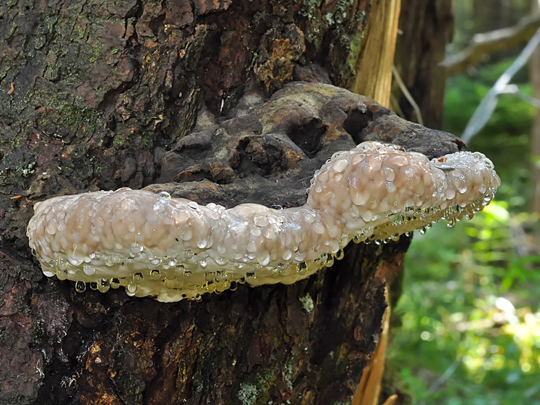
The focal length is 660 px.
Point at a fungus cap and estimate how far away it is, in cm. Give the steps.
Pixel: (254, 231)
Endpoints: (40, 259), (499, 183)
Size in the image = √((499 - 40)² + (259 - 183)²) = 465 px
True size ≈ 19.0 cm
Distance = focal length × true size / size in the image = 660 × 19.0 / 465 = 27.0 cm
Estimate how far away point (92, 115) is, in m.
0.290
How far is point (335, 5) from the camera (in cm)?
30.9
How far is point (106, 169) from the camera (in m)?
0.290
